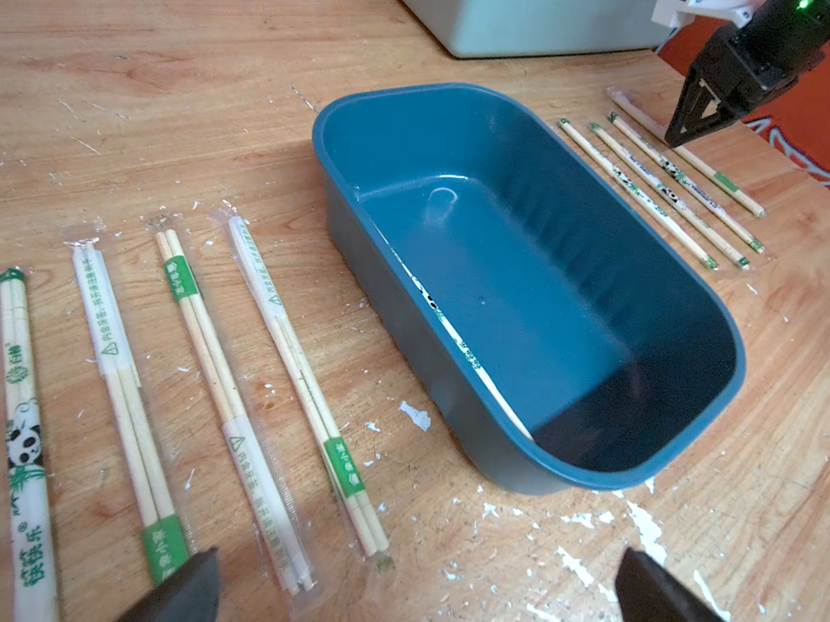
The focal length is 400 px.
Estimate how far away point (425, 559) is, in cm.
18.1
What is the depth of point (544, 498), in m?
0.208
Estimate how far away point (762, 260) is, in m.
0.373
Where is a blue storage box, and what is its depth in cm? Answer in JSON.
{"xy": [600, 334], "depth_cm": 27.2}
